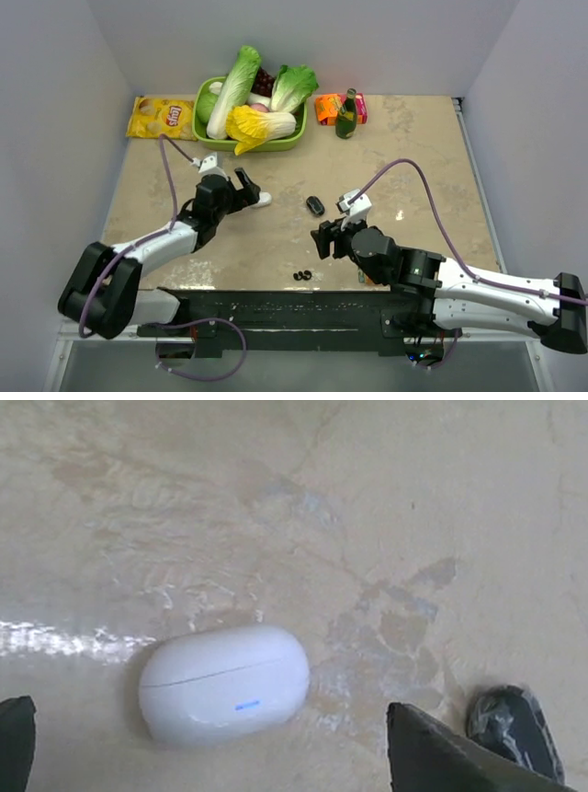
The white case at <224, 684> is located 2.3 inches from the end effector's fingertips.
